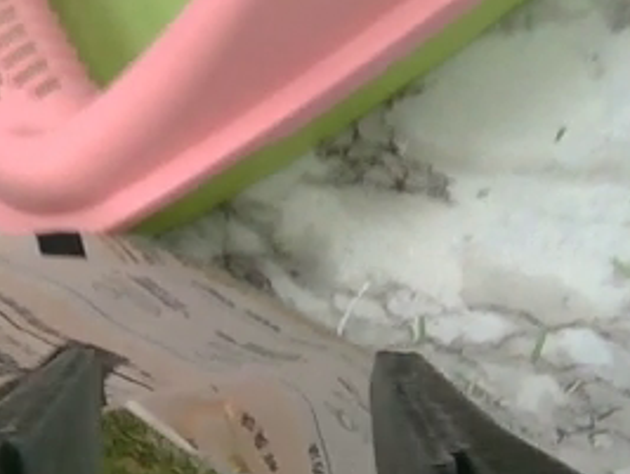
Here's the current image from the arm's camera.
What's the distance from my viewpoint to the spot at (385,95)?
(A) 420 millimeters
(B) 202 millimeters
A
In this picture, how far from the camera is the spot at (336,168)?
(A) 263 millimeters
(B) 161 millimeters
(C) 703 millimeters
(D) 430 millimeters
D
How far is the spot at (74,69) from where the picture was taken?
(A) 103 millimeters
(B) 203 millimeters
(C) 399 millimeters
C
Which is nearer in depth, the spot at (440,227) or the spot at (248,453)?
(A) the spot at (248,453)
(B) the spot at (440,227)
A
